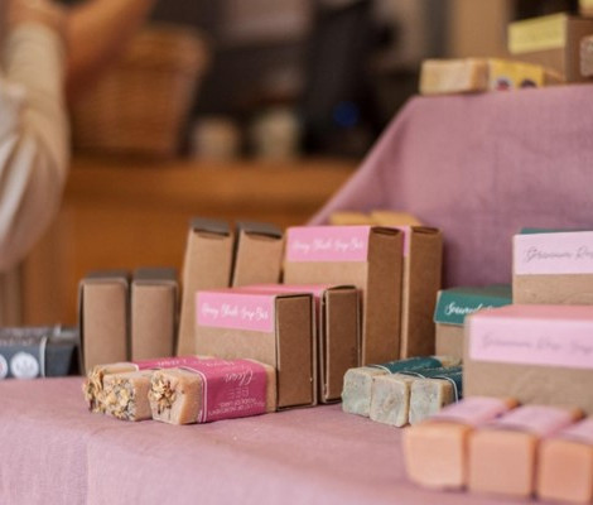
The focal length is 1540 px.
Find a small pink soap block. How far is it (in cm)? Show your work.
Pixel: (447, 441)
Edge pixels: (411, 480), (490, 398)
Apparent size = √((490 - 411)² + (480 - 398)²) = 114 px
Physical size ≈ 5.7 cm
Depth = focal length · physical size / apparent size = 1540 · 5.7 / 114 = 77.0 cm
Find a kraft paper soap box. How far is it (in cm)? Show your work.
Pixel: (202, 272)
Edge pixels: (181, 354), (216, 221)
Apparent size = √((216 - 181)² + (354 - 221)²) = 138 px
Physical size ≈ 9.2 cm
Depth = focal length · physical size / apparent size = 1540 · 9.2 / 138 = 102.7 cm
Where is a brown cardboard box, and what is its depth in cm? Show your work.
Pixel: (357, 270)
Edge pixels: (314, 226), (399, 355)
Apparent size = √((399 - 314)² + (355 - 226)²) = 154 px
Physical size ≈ 10.0 cm
Depth = focal length · physical size / apparent size = 1540 · 10.0 / 154 = 100.0 cm
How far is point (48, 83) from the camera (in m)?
1.279
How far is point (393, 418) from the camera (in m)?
0.899
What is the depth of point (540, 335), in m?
0.820
